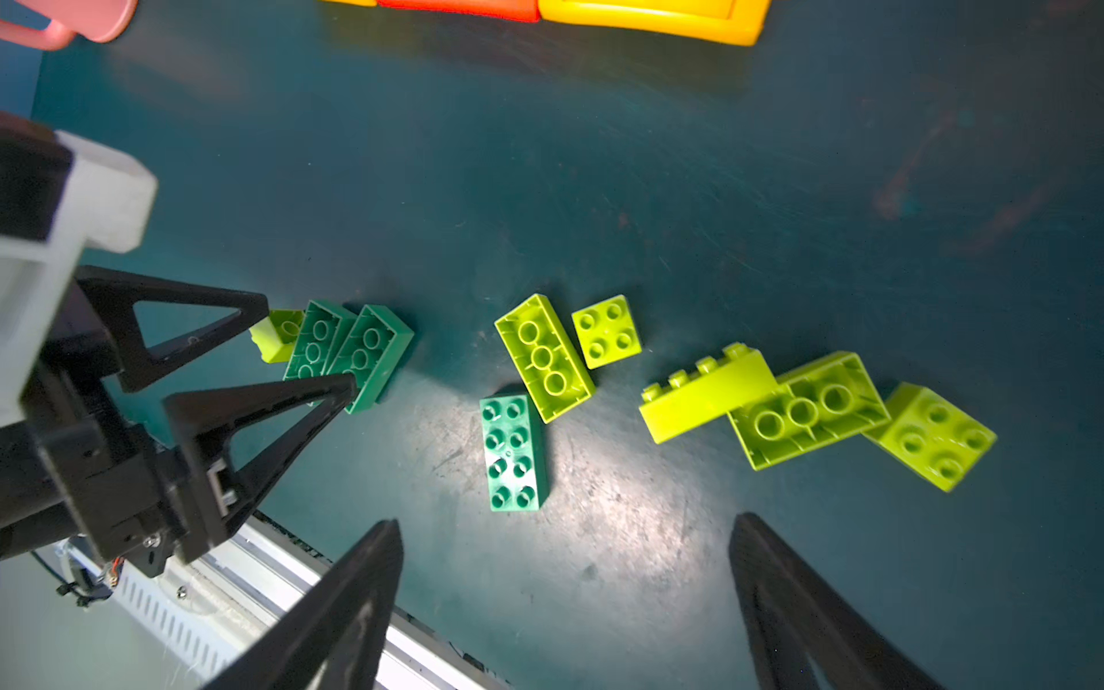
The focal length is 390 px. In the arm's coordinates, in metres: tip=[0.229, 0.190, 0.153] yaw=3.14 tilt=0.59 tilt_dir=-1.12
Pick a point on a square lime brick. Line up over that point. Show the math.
Square lime brick: at (933, 437)
Spot straight below the gripper: (626, 439)
Gap right in the image: about 0.142 m
Gap up in the image: about 0.012 m
Image right, in the arm's axes = (cos(yaw), sin(yaw)) = (cos(3.14), sin(3.14)) = (-1.000, 0.002)
Image up, in the arm's axes = (-sin(yaw), cos(yaw)) = (-0.002, -1.000)
Move = gap right * image right + gap up * image up = 0.142 * (-1.000, 0.002) + 0.012 * (-0.002, -1.000) = (-0.142, -0.012) m
Goal = tip + move = (0.229, 0.190) + (-0.142, -0.012) = (0.087, 0.178) m
Distance to move = sqrt((-0.142)^2 + (-0.012)^2) = 0.143 m
Lined up already (within 0.02 m)? 0.143 >= 0.02, so no
